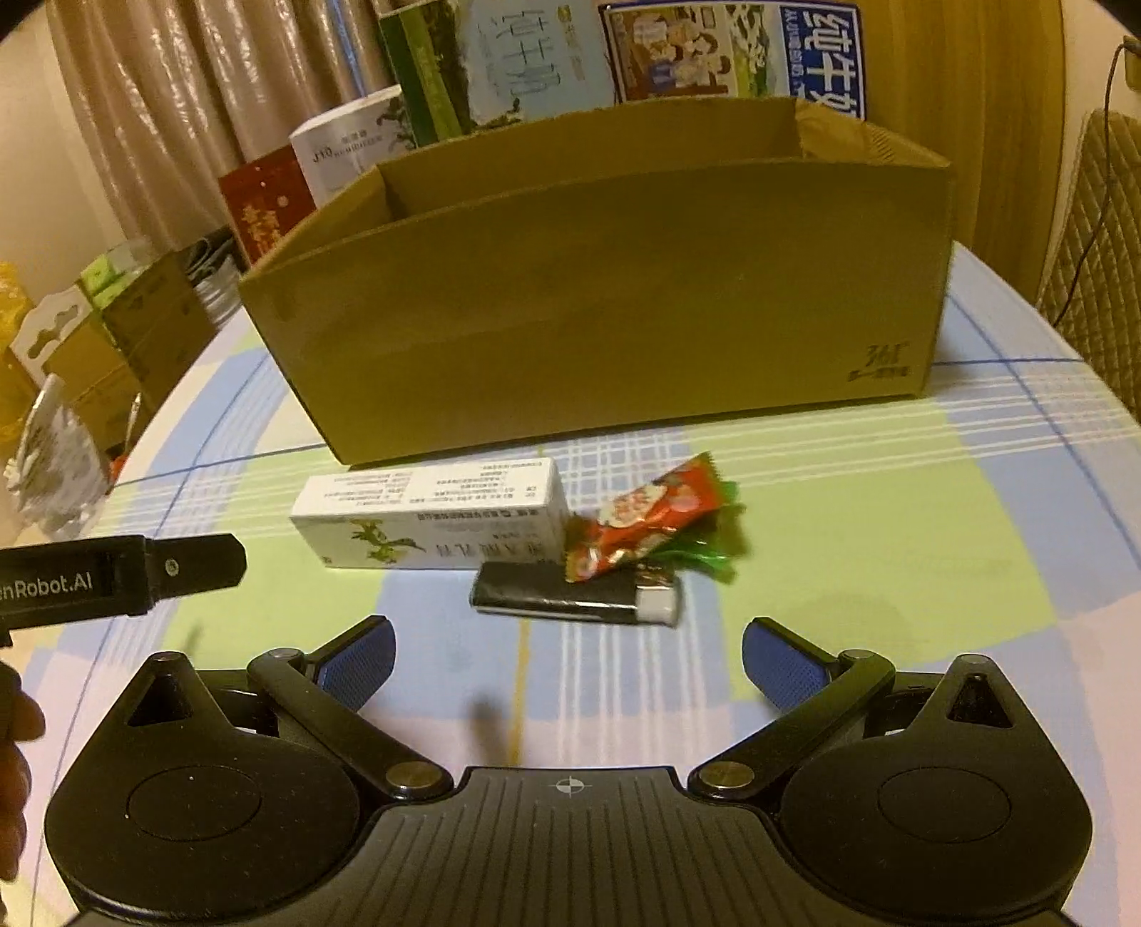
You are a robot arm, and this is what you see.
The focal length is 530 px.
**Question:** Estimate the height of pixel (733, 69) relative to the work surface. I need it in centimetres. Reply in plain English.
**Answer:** It's 14.3 cm up.

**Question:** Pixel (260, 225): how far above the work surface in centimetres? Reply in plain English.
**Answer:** It's 9.9 cm up.

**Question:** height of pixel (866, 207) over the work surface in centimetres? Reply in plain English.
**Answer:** Its height is 11.1 cm.

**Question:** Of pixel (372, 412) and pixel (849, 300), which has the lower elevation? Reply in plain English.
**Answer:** It's pixel (372, 412).

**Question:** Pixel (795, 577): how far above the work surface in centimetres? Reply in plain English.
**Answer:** It's 0.0 cm up.

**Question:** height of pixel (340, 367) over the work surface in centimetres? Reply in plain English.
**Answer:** Its height is 6.8 cm.

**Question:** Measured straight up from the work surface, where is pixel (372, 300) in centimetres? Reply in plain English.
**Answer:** It's 9.9 cm up.

